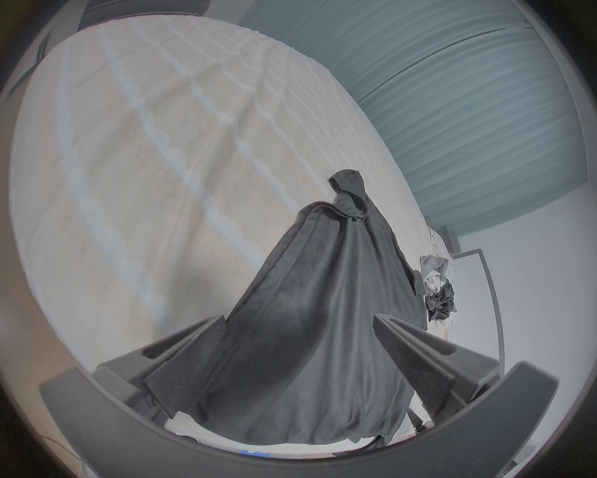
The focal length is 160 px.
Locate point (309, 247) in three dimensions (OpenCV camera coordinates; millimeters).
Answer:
(13, 9, 170)

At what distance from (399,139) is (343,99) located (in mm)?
867

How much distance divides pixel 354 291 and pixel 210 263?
0.550 ft

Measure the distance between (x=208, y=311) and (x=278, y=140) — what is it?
206 millimetres

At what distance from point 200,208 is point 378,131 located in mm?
1624

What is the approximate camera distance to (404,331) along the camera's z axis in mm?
62

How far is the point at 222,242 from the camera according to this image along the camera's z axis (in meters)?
0.12

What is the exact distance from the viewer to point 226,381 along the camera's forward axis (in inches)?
3.08

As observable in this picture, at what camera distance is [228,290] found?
109 millimetres

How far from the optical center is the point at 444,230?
1.40 meters

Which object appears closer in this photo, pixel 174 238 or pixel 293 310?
pixel 174 238

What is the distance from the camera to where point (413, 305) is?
36.5cm

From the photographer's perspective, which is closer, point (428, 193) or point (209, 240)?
point (209, 240)

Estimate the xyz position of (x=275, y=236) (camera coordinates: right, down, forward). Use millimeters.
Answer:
(-20, -2, 149)

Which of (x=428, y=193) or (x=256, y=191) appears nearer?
(x=256, y=191)

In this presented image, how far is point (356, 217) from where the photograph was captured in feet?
0.75

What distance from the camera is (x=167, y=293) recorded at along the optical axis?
0.268ft

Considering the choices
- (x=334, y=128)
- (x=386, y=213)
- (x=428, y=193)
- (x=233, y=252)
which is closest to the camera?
(x=233, y=252)

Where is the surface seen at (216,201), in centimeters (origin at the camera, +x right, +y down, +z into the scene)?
(-6.5, -3.0, 12.0)

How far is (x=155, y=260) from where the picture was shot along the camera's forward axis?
82mm

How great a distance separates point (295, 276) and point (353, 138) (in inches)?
18.44

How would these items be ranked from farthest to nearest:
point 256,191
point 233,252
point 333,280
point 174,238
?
point 333,280 > point 256,191 > point 233,252 > point 174,238

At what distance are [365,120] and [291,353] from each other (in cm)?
106.5
